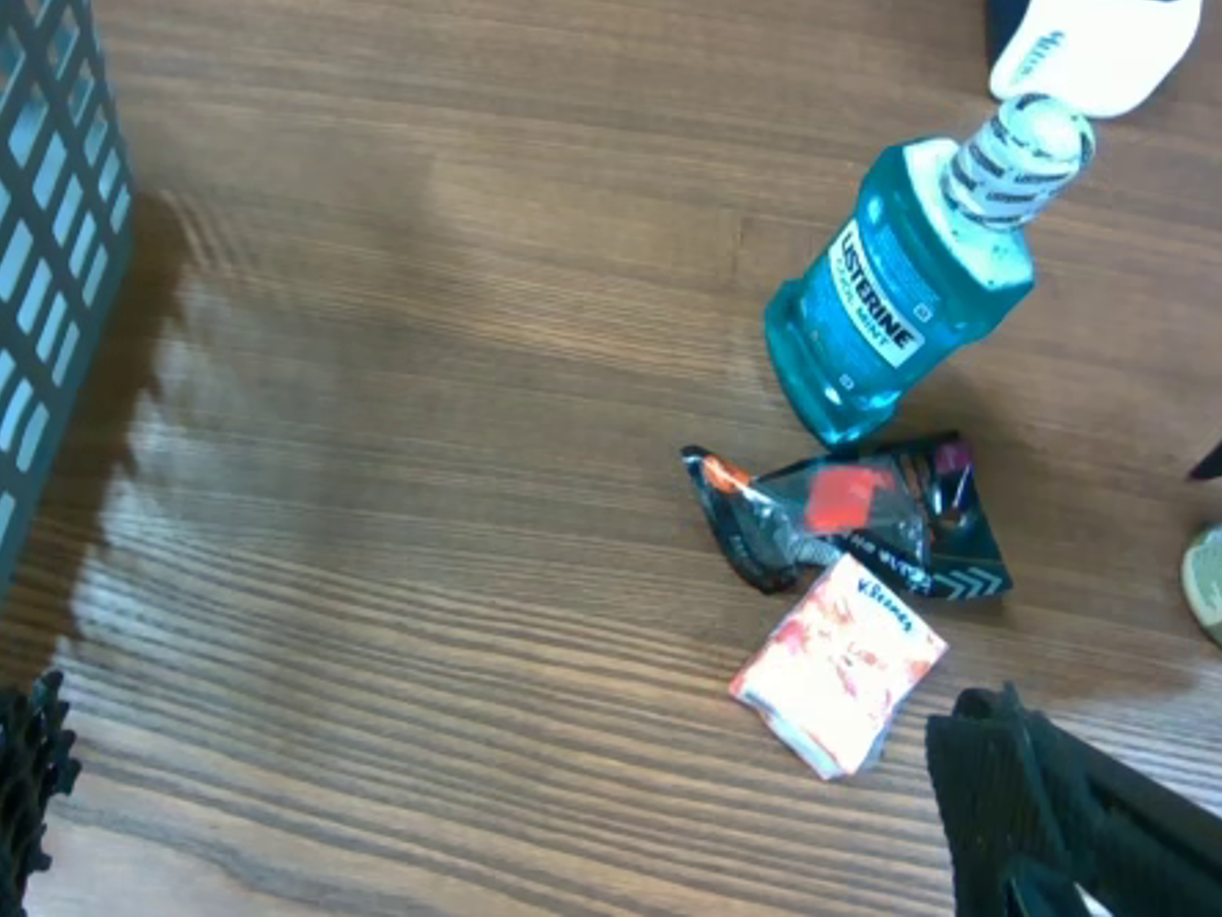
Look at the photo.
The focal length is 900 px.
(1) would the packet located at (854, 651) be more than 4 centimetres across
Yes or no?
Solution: yes
